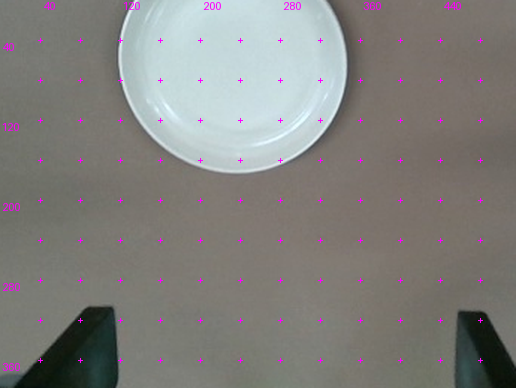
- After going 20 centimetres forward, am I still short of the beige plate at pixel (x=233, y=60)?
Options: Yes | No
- Yes
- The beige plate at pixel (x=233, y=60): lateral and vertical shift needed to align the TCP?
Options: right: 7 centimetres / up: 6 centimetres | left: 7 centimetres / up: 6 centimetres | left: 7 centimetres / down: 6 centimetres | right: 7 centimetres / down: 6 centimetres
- left: 7 centimetres / up: 6 centimetres
